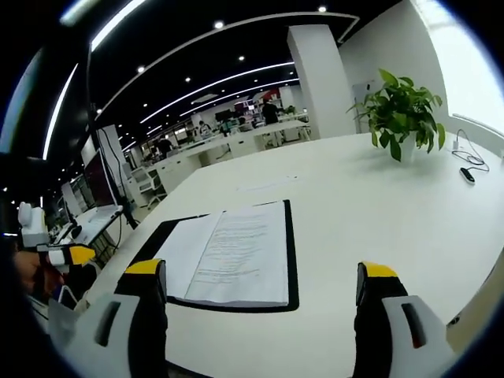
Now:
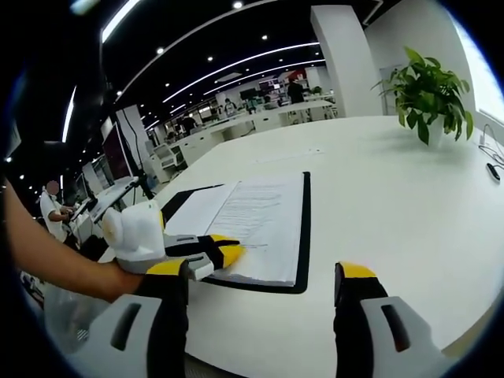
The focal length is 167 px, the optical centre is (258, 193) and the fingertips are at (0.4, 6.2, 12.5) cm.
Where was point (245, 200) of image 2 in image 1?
[232, 231]
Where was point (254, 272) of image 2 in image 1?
[248, 296]
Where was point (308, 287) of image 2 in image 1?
[300, 304]
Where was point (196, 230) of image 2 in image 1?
[188, 262]
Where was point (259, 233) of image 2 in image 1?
[249, 261]
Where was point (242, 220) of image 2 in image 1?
[232, 249]
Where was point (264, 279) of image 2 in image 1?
[261, 301]
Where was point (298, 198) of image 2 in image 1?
[282, 225]
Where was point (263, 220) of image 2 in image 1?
[251, 248]
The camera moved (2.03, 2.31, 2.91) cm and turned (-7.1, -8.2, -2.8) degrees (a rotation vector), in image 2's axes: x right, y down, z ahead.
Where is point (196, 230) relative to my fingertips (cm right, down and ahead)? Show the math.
Match in image 1: (188, 262)
Lens distortion: too large to triangulate
Depth ≈ 33.9 cm
Right of the camera ≈ -13.4 cm
Down from the camera ≈ 8.0 cm
From the fingertips = (right, down, depth) - fingertips = (-13.4, 8.0, 33.9) - (0.4, 6.2, 12.5) = (-13.8, 1.8, 21.4) cm
Between the fingers? no
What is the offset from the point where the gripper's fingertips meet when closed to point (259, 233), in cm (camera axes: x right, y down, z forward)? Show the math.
Match in image 1: (249, 261)
Lens distortion: too large to triangulate
Depth ≈ 27.3 cm
Right of the camera ≈ 0.2 cm
Down from the camera ≈ 6.7 cm
From the fingertips = (right, down, depth) - fingertips = (0.2, 6.7, 27.3) - (0.4, 6.2, 12.5) = (-0.2, 0.5, 14.8) cm
Between the fingers? no
